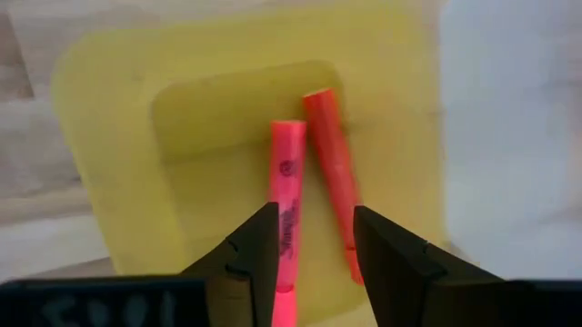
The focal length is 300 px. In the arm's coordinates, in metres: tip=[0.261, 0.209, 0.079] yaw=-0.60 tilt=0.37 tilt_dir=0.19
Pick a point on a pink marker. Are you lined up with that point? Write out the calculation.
Pink marker: at (287, 131)
Spot straight below the gripper: (290, 194)
Gap right in the picture ≈ -0.001 m
Gap up in the picture ≈ 0.033 m
Picture right, in the arm's axes = (cos(yaw), sin(yaw)) = (cos(-0.60), sin(-0.60)) = (0.825, -0.565)
Picture up, in the arm's axes = (-sin(yaw), cos(yaw)) = (0.565, 0.825)
Move = gap right * picture right + gap up * picture up = -0.001 * (0.825, -0.565) + 0.033 * (0.565, 0.825) = (0.018, 0.028) m
Goal = tip + move = (0.261, 0.209) + (0.018, 0.028) = (0.279, 0.237) m
Length of the move = sqrt(0.018^2 + 0.028^2) = 0.033 m
Lined up (within 0.02 m)? 0.033 >= 0.02, so no
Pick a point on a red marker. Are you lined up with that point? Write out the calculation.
Red marker: at (320, 103)
Spot straight below the gripper: (290, 194)
Gap right in the picture ≈ 0.019 m
Gap up in the picture ≈ 0.049 m
Picture right, in the arm's axes = (cos(yaw), sin(yaw)) = (cos(-0.60), sin(-0.60)) = (0.825, -0.565)
Picture up, in the arm's axes = (-sin(yaw), cos(yaw)) = (0.565, 0.825)
Move = gap right * picture right + gap up * picture up = 0.019 * (0.825, -0.565) + 0.049 * (0.565, 0.825) = (0.043, 0.030) m
Goal = tip + move = (0.261, 0.209) + (0.043, 0.030) = (0.304, 0.239) m
Length of the move = sqrt(0.043^2 + 0.030^2) = 0.052 m
Lined up (within 0.02 m)? 0.052 >= 0.02, so no
